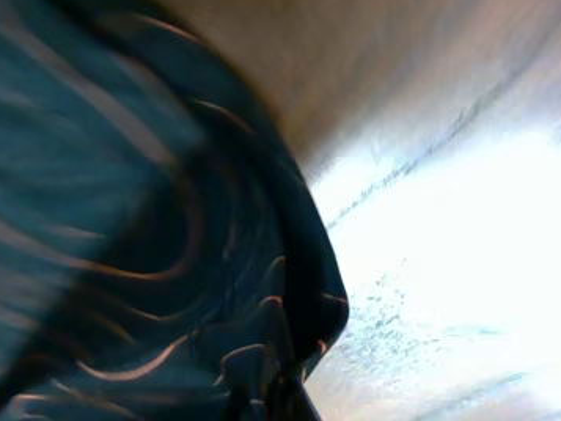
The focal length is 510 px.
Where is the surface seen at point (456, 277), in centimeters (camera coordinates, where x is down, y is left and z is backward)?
(1.8, -4.8, -14.1)

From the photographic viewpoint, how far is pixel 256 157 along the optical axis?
0.131 meters

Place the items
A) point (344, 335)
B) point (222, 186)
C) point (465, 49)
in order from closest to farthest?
point (465, 49), point (222, 186), point (344, 335)

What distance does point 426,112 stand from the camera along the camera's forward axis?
12.1cm

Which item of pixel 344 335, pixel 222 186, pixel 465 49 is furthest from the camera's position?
pixel 344 335

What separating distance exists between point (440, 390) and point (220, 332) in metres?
0.072

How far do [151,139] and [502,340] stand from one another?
114mm

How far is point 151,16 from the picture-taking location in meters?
0.120

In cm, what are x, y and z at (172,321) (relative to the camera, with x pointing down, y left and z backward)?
(3.4, 3.4, -15.5)

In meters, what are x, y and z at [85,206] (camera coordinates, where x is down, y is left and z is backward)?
(-0.001, 0.056, -0.144)

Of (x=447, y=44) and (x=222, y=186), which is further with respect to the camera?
(x=222, y=186)

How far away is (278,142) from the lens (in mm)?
129

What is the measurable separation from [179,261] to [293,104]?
5.6 centimetres

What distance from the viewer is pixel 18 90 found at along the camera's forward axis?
0.130 metres

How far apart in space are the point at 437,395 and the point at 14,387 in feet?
0.484

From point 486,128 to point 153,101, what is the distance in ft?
0.264

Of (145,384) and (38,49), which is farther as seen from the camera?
(145,384)

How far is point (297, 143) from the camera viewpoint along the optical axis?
0.130 m

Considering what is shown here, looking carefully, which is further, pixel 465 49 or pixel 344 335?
pixel 344 335

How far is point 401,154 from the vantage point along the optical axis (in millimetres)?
127

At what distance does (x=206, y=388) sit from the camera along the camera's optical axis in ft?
0.534

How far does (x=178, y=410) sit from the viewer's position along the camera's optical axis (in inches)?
6.66
